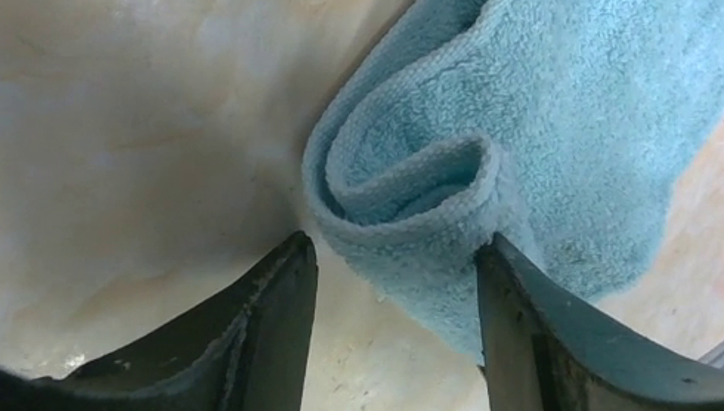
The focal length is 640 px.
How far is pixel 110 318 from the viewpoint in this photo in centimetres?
12.8

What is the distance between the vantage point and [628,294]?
13.39 inches

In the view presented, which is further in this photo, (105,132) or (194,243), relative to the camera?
(194,243)

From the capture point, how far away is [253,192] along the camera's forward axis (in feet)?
0.448

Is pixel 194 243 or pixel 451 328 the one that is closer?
pixel 194 243

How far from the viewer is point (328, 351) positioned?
0.182m

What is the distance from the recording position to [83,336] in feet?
0.413

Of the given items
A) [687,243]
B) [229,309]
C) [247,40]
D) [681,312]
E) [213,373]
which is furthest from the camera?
[681,312]

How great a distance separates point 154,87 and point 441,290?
0.078 m

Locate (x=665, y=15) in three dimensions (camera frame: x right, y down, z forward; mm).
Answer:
(95, -59, 191)

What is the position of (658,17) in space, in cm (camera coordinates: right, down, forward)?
(9.1, -5.8, 18.9)

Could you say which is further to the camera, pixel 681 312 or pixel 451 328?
pixel 681 312

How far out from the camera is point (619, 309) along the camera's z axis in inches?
13.37

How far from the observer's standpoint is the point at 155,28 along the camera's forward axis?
0.106m

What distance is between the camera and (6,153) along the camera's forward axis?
3.97 inches

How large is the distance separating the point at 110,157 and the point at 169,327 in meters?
0.036

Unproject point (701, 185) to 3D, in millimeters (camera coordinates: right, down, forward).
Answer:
(189, -11, 345)

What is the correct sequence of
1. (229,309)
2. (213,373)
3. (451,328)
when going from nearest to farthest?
(213,373), (229,309), (451,328)

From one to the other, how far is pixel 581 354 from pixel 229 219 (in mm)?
81

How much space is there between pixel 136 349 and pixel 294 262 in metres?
0.045

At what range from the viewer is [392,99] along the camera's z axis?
0.445ft

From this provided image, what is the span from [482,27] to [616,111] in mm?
81
